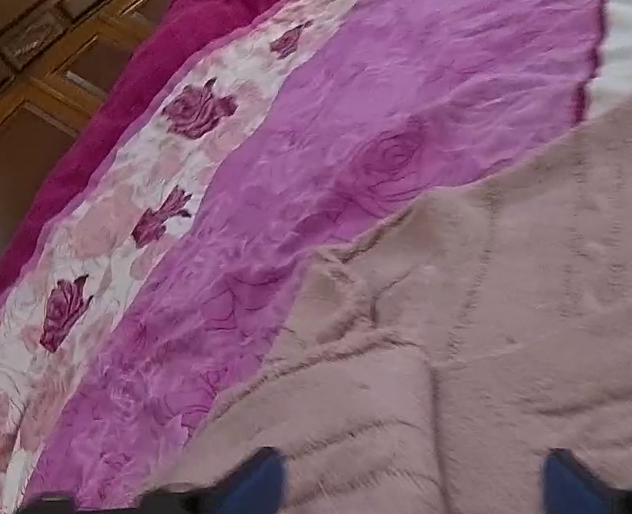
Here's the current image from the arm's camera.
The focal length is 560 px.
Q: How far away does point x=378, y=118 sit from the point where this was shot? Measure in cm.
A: Looks like 44.5 cm.
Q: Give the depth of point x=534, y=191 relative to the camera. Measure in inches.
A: It's 10.1 in away.
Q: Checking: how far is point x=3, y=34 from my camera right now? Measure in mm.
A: Looks like 1121 mm.
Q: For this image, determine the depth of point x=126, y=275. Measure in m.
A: Maybe 0.576 m.
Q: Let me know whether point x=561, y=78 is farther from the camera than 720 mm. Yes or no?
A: no
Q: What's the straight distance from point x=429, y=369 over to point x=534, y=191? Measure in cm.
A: It's about 10.8 cm.
